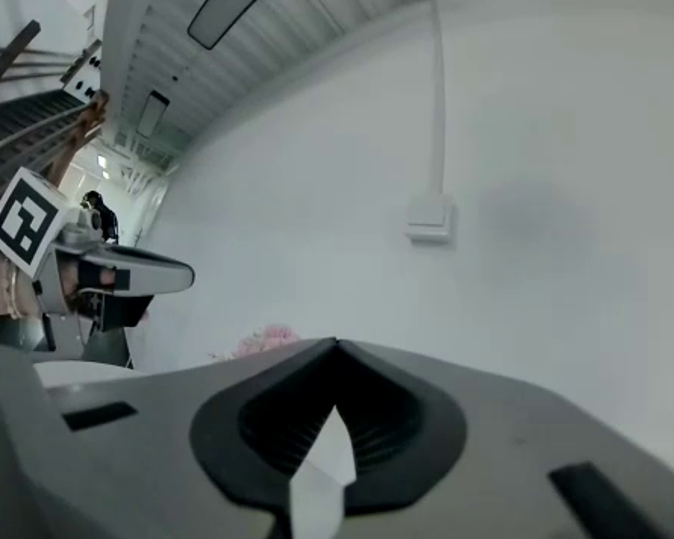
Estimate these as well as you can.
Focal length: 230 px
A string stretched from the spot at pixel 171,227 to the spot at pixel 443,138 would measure 82 inches.
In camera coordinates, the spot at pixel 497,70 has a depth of 15 inches.
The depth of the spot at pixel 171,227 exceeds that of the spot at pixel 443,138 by 48 inches.
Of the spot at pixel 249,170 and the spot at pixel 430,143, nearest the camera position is the spot at pixel 430,143.
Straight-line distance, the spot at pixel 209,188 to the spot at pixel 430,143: 55 inches.
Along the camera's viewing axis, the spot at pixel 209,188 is 52 inches out.
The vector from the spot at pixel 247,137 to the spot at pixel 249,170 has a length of 15 inches.
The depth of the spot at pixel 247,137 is 47 inches.
